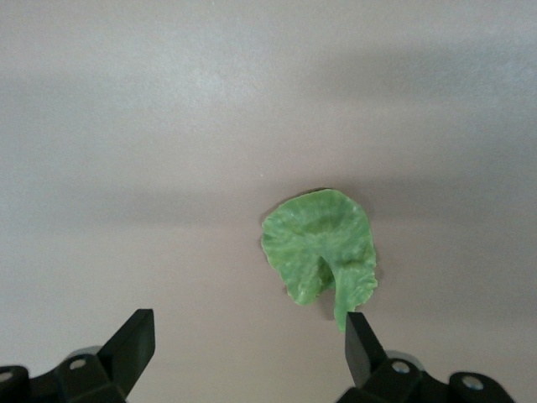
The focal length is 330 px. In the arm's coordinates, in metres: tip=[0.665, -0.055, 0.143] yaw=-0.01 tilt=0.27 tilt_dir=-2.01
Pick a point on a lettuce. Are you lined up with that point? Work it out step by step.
Lettuce: at (320, 246)
Spot straight below the gripper: (277, 221)
Error right in the picture ≈ 0.040 m
Error up in the picture ≈ -0.022 m
Picture right, in the arm's axes = (cos(yaw), sin(yaw)) = (cos(-0.01), sin(-0.01)) = (1.000, -0.010)
Picture up, in the arm's axes = (-sin(yaw), cos(yaw)) = (0.010, 1.000)
Move = error right × picture right + error up × picture up = 0.040 × (1.000, -0.010) + (-0.022) × (0.010, 1.000) = (0.040, -0.022) m
Goal = tip + move = (0.665, -0.055) + (0.040, -0.022) = (0.705, -0.077) m
Distance to move = √(0.040² + (-0.022)²) = 0.046 m
Lined up (within 0.02 m)? 0.046 ≥ 0.02, so no
